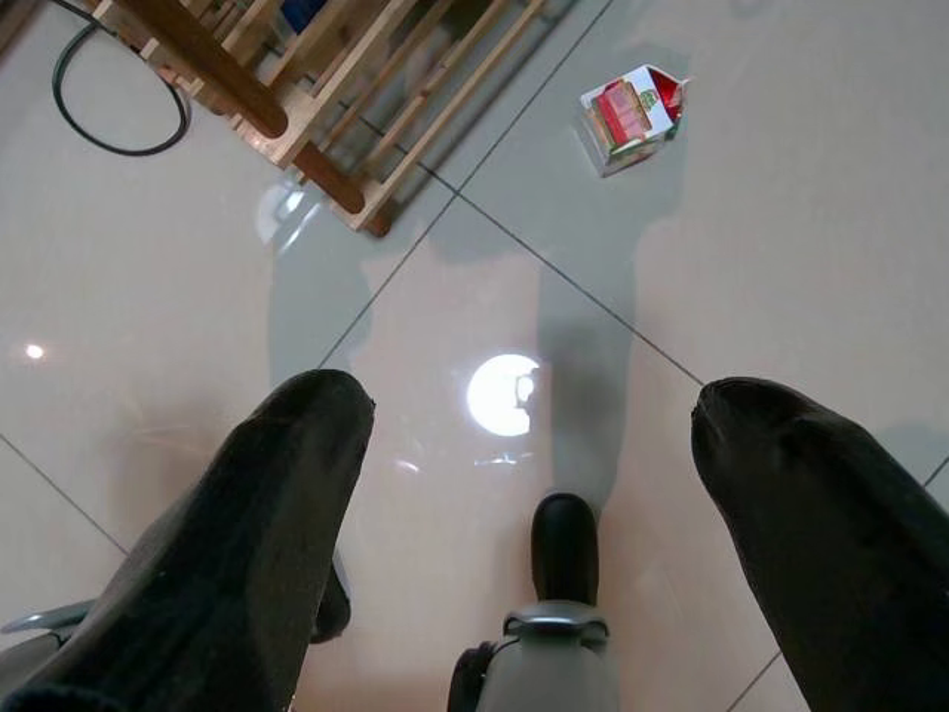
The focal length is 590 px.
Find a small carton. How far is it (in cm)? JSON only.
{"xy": [630, 114], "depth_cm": 59.8}
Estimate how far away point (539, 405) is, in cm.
66.6
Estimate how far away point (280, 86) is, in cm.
40.7
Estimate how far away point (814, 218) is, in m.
0.639
